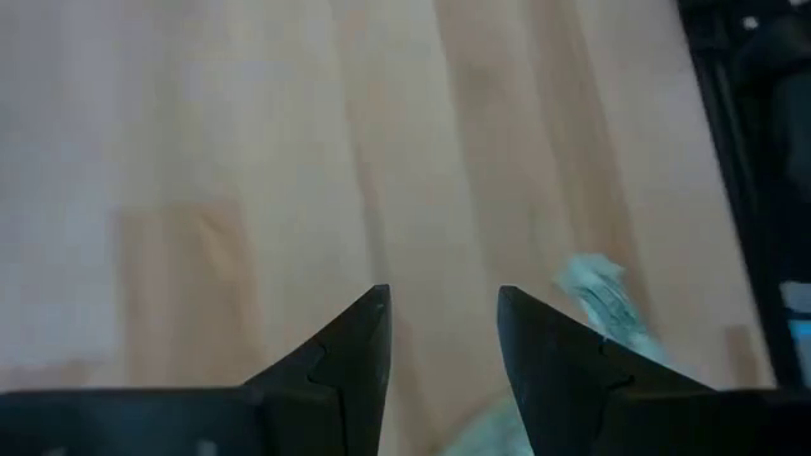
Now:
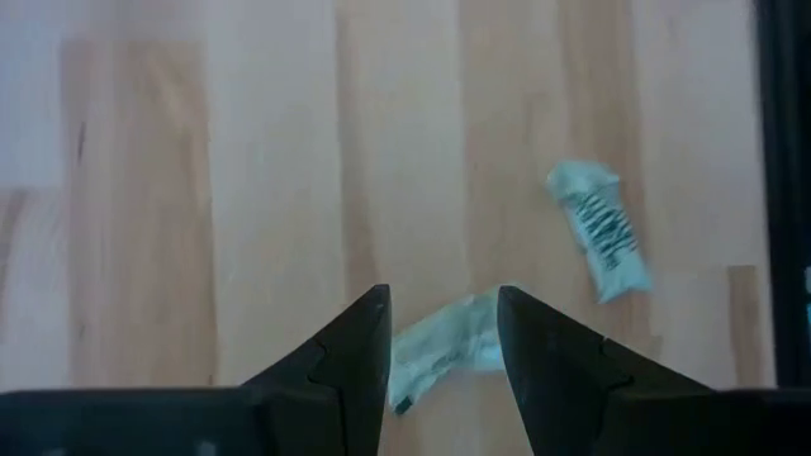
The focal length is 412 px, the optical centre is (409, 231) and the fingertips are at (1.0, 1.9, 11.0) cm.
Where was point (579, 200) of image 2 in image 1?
[589, 290]
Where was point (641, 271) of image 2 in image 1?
[654, 348]
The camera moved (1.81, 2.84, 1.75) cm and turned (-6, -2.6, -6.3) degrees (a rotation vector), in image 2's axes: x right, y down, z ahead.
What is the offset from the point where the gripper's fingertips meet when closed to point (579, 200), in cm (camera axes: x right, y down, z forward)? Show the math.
Match in image 1: (589, 290)
Lens distortion: small
Without the rotation = (589, 290) rotated by (6, 2.6, 6.3) degrees = (604, 268)
Disparity in y = 268 - 200 = 68 px
Pixels from centre = 268 - 231 = 37 px
Depth = (focal length · move down - pixels from centre · move ahead) / disparity = (412 · 2.84 - 37 · 1.75) / 68 = (1170.08 - 64.75) / 68 = 1105.33 / 68 = 16.3 cm
Right of the camera = (x - centre x) · depth / focal length = (579 - 409) · 16.3 / 412 = 6.7 cm
Down from the camera = (y - centre y) · depth / focal length = (200 - 231) · 16.3 / 412 = -1.2 cm
From the fingertips = (right, down, depth) - fingertips = (6.7, -1.2, 16.3) - (1.0, 1.9, 11.0) = (5.7, -3.1, 5.3) cm
Between the fingers? no
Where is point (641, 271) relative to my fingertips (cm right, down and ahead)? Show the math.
Match in image 1: (654, 348)
Lens distortion: small
Without the rotation = (654, 348) rotated by (6, 2.6, 6.3) degrees = (661, 332)
Disparity in y = 332 - 271 = 61 px
Pixels from centre = 332 - 231 = 101 px
Depth = (focal length · move down - pixels from centre · move ahead) / disparity = (412 · 2.84 - 101 · 1.75) / 61 = (1170.08 - 176.75) / 61 = 993.33 / 61 = 16.3 cm
Right of the camera = (x - centre x) · depth / focal length = (641 - 409) · 16.3 / 412 = 9.2 cm
Down from the camera = (y - centre y) · depth / focal length = (271 - 231) · 16.3 / 412 = 1.6 cm
From the fingertips = (right, down, depth) - fingertips = (9.2, 1.6, 16.3) - (1.0, 1.9, 11.0) = (8.2, -0.3, 5.3) cm
Between the fingers? no
